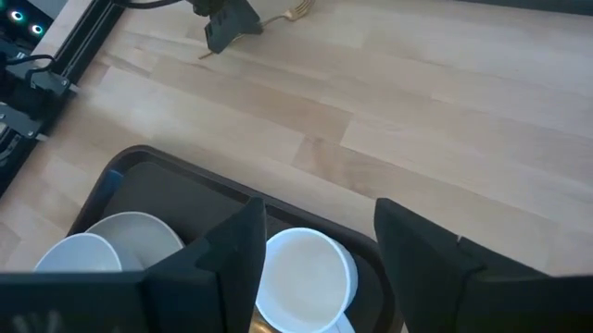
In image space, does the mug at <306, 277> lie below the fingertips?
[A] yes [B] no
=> A
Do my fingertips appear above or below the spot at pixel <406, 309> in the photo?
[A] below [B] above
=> B
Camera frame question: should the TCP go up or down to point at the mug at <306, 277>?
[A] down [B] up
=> A
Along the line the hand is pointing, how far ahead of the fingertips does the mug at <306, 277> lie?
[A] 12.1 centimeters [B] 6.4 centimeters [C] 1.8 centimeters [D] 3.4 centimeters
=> A
